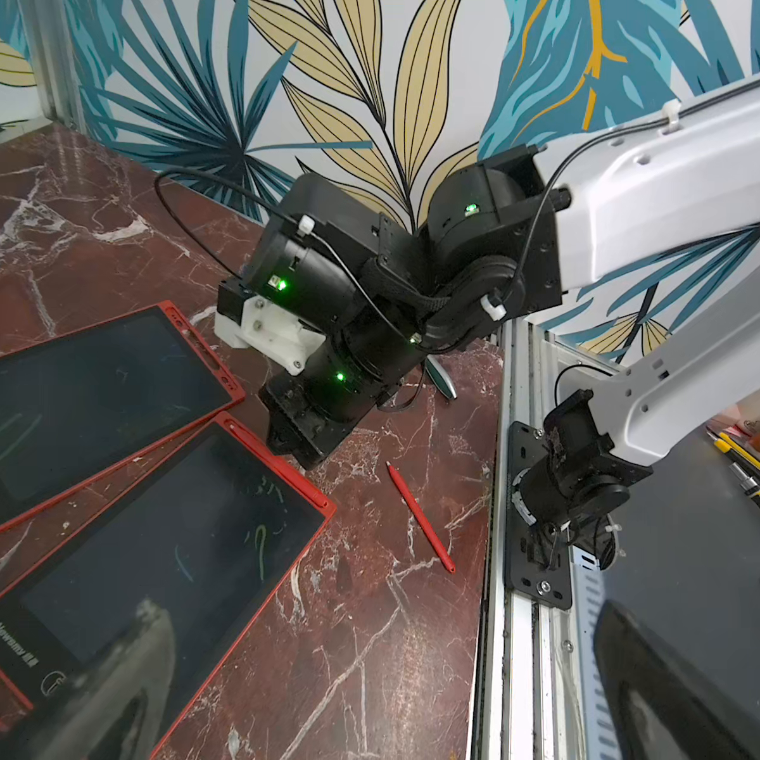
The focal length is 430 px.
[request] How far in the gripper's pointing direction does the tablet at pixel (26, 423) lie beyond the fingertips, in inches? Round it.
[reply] The tablet at pixel (26, 423) is 9 inches ahead.
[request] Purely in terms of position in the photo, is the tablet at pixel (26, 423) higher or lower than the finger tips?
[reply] The tablet at pixel (26, 423) is higher in the photo.
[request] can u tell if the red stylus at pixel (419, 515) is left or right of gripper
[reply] right
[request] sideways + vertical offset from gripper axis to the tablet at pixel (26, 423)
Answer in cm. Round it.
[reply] The gripper should go 30 centimetres to the left and 10 centimetres down.
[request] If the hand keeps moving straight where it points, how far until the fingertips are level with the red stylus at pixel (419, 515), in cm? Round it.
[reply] 26 centimetres or so.
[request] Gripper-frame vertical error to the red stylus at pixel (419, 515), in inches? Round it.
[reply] The gripper should go 9 inches down.
